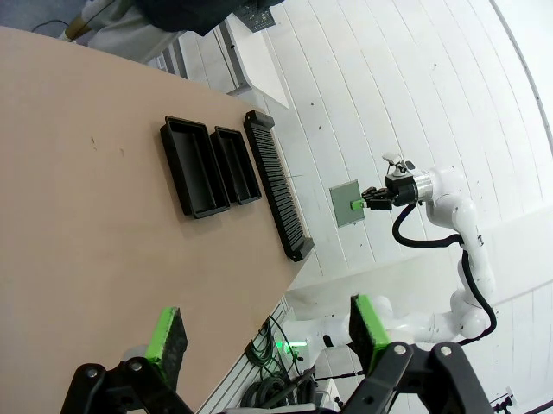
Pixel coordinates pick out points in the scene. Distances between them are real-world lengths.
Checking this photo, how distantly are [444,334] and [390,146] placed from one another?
1.33 m

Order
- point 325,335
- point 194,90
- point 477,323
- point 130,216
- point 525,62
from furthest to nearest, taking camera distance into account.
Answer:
point 525,62
point 325,335
point 477,323
point 194,90
point 130,216

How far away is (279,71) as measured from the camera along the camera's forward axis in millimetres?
2043

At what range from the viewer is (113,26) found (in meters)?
0.84

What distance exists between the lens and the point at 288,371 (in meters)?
0.99

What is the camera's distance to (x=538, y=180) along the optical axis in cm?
160.3

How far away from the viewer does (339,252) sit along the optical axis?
210.4 cm

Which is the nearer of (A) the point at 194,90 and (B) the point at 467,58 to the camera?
(A) the point at 194,90

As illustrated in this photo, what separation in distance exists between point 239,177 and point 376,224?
1.46 metres

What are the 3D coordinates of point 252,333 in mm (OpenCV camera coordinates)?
(-50, 258, 627)

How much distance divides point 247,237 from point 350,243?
4.798ft

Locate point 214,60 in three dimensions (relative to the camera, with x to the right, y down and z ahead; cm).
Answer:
(-47.3, -116.0, 218.9)

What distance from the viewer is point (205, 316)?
19.74 inches

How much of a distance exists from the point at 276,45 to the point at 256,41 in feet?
2.34

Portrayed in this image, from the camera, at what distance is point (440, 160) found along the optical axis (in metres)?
1.80

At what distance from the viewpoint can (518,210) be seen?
1.67 meters

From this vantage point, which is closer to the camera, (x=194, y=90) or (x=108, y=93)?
(x=108, y=93)

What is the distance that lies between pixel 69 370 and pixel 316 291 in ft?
6.70

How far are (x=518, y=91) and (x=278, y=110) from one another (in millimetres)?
1728

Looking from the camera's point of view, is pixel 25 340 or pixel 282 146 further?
pixel 282 146

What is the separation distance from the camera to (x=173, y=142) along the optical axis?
1.696 feet

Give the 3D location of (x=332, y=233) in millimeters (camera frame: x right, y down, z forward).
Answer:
(379, 149, 2100)

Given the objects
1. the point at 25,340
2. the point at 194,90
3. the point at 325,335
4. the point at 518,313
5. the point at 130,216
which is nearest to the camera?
the point at 25,340
